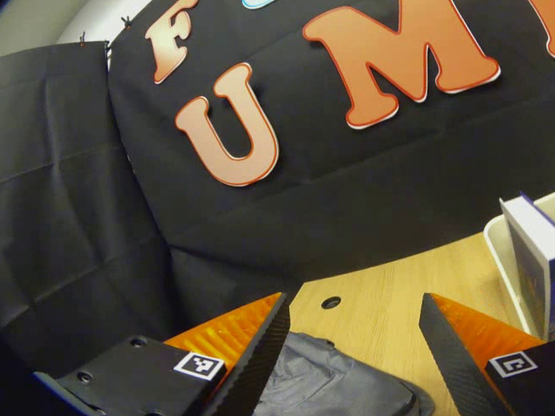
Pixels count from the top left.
Say the depth of pixel (x=187, y=269). [meters]
Answer: 1.022m.
Could you estimate how far pixel (x=207, y=289) is from the camera in meters?
Answer: 0.999m.
I'm trying to figure out if pixel (x=441, y=229) or pixel (x=144, y=135) is closer to the camera. Which?
Answer: Pixel (x=441, y=229).
What depth does the camera see pixel (x=496, y=149) at in meters?
Answer: 0.450m.
Estimate the distance that separates pixel (x=384, y=223) and pixel (x=496, y=149). [meters]
Answer: 0.346m.
What's the distance from my viewpoint to pixel (x=384, y=223) in meters?
Answer: 0.646m.
